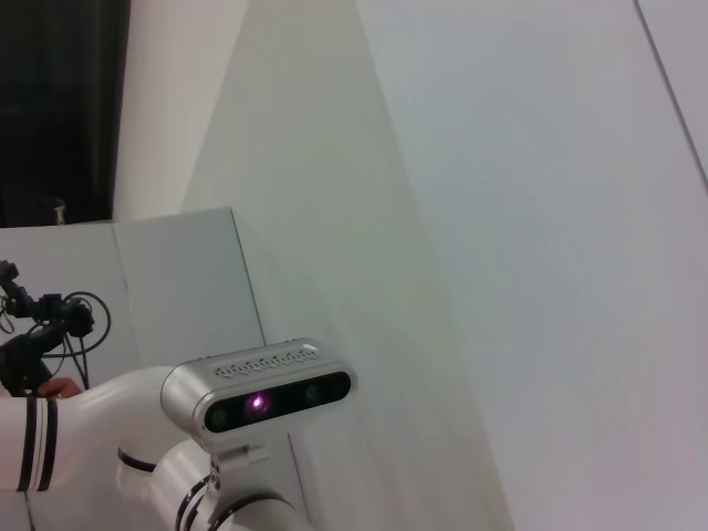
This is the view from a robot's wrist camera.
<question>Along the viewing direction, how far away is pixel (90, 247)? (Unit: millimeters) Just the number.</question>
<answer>2022</answer>
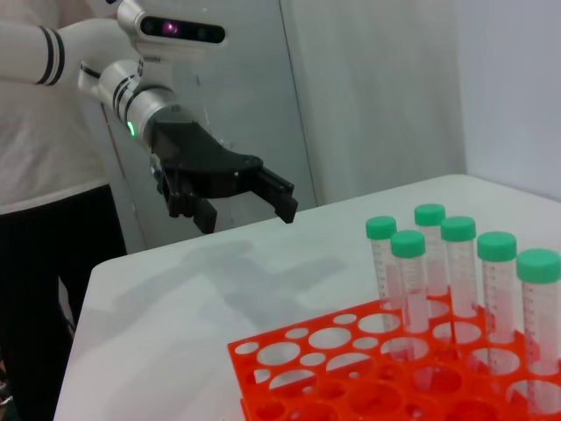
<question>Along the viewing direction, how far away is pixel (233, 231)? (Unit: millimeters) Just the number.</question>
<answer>801</answer>
